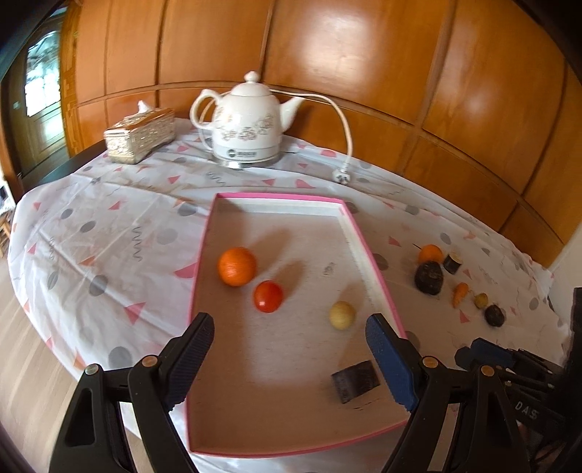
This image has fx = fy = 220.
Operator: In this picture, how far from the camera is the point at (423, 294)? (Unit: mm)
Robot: 265 millimeters
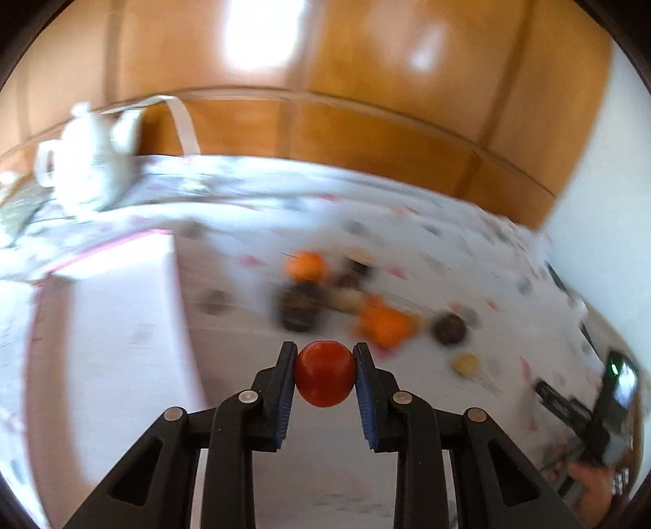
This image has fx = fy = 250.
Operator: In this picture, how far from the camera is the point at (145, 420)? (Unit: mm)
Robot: 133 millimeters
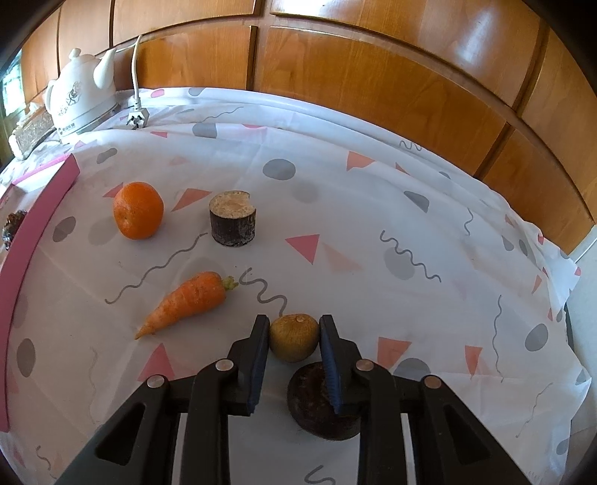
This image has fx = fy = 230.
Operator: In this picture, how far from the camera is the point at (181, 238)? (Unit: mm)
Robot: 151 millimeters
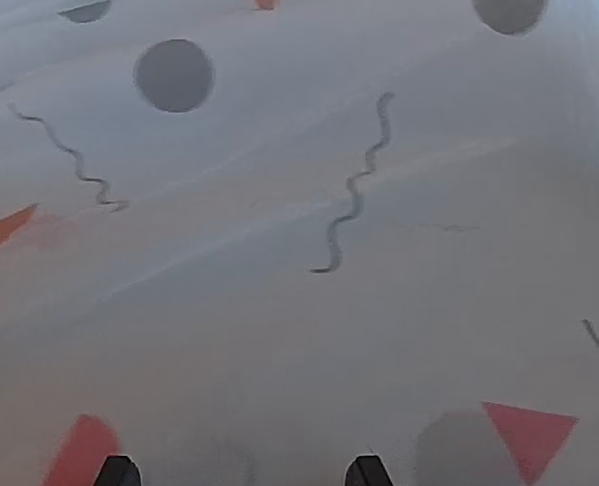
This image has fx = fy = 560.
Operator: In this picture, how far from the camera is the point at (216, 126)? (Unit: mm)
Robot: 216 millimeters
